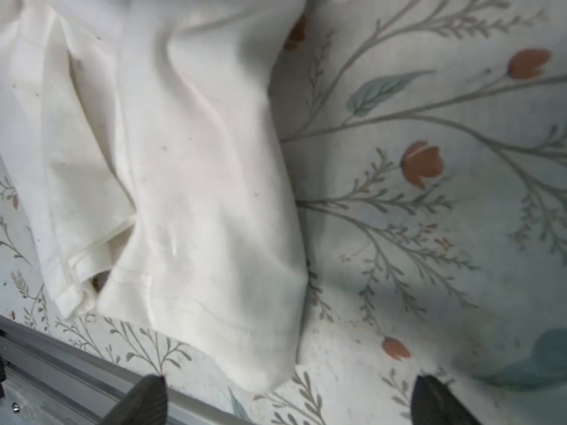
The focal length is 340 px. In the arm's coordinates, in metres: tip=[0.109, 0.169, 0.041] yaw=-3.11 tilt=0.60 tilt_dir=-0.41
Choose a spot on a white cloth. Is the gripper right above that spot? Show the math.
White cloth: at (112, 25)
Where the gripper would land: (336, 329)
Gap right in the picture ≈ -0.062 m
Gap up in the picture ≈ 0.096 m
Picture right, in the arm's axes = (cos(yaw), sin(yaw)) = (cos(-3.11), sin(-3.11)) = (-1.000, -0.032)
Picture up, in the arm's axes = (-sin(yaw), cos(yaw)) = (0.032, -1.000)
Move = gap right · picture right + gap up · picture up = -0.062 · (-1.000, -0.032) + 0.096 · (0.032, -1.000) = (0.065, -0.094) m
New position = tip + move = (0.109, 0.169) + (0.065, -0.094) = (0.174, 0.075) m
Distance to move = √(0.065² + (-0.094)²) = 0.114 m
Lined up (within 0.02 m)? 0.114 ≥ 0.02, so no
